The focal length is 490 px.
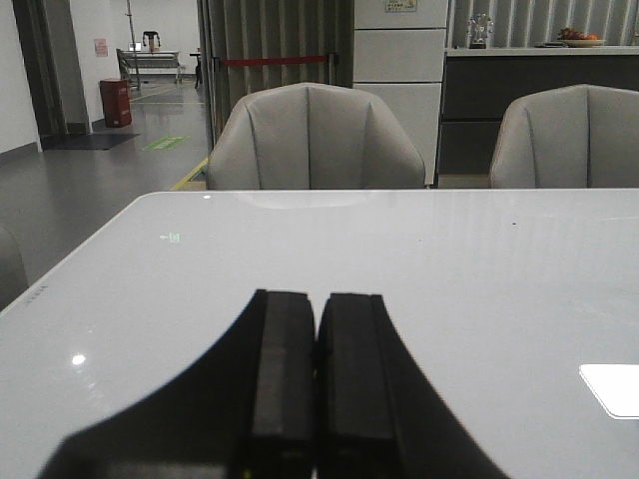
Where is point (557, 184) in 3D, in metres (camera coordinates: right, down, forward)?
(0.510, -0.071, 1.060)

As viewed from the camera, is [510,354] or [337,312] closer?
[337,312]

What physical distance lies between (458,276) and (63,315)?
1.424 ft

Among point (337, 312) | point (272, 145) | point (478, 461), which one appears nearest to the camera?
point (478, 461)

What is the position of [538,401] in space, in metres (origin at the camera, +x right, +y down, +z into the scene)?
(0.167, 0.141, 0.377)

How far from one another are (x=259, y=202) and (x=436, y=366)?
512 millimetres

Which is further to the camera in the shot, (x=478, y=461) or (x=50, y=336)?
(x=50, y=336)

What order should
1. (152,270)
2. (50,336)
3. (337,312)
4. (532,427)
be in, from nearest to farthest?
1. (337,312)
2. (532,427)
3. (50,336)
4. (152,270)

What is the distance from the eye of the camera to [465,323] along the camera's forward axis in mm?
481

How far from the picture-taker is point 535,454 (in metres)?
0.329

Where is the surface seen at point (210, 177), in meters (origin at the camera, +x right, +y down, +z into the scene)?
(-0.237, -0.087, 1.056)

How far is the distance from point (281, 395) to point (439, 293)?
18.99 inches

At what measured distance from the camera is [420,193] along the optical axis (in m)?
0.892

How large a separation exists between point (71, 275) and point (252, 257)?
0.216 meters

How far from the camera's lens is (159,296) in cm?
54.3

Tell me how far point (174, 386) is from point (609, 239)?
728 mm

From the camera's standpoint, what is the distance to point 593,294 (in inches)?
20.90

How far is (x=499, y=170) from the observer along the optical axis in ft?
3.242

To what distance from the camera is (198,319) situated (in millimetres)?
497

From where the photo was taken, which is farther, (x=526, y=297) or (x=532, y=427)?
(x=526, y=297)

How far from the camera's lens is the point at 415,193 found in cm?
89.3

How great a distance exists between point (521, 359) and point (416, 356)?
0.089 m

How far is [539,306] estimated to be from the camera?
1.669 feet
